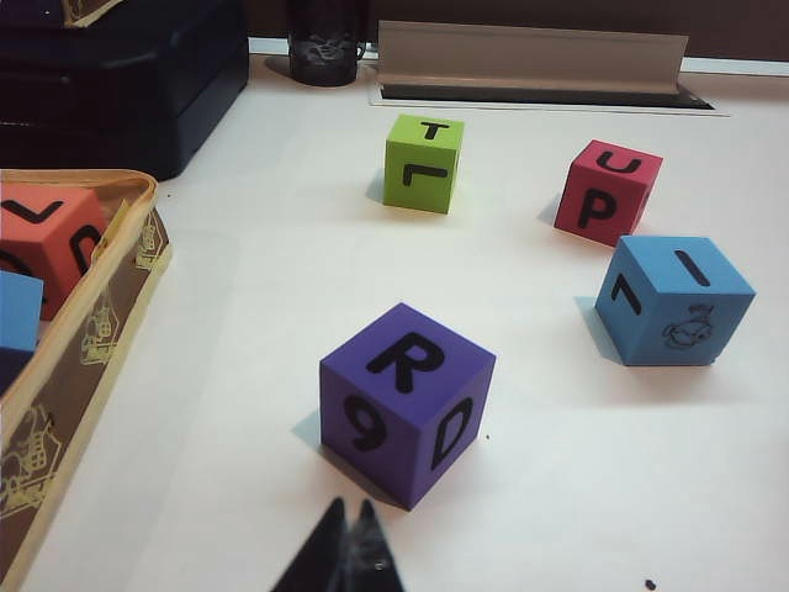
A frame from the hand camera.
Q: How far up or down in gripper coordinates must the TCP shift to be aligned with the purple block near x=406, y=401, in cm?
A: Down 5.1 cm.
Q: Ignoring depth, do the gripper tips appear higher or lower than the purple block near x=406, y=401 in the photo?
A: Lower.
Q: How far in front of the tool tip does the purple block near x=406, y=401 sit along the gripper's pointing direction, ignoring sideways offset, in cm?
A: Roughly 9.3 cm.
